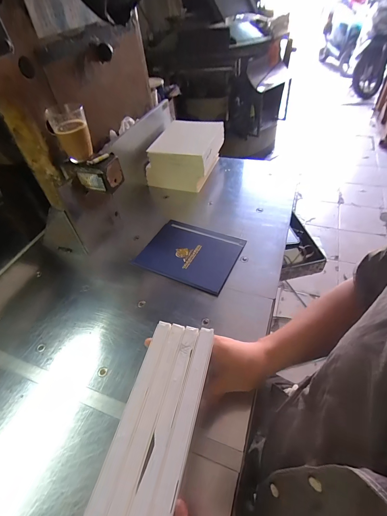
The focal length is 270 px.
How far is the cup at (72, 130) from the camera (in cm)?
52.9
